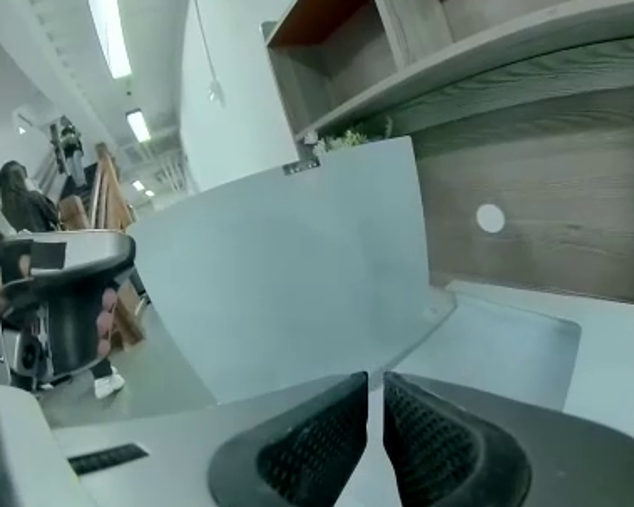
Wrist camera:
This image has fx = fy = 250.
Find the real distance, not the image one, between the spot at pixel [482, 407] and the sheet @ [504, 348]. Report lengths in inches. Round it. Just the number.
10

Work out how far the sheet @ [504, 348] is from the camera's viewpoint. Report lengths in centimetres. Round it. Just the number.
23

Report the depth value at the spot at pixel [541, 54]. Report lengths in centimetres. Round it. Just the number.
16

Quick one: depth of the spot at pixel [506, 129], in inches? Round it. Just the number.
10

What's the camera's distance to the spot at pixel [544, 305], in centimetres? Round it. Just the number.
21

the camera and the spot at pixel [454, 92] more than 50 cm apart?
no

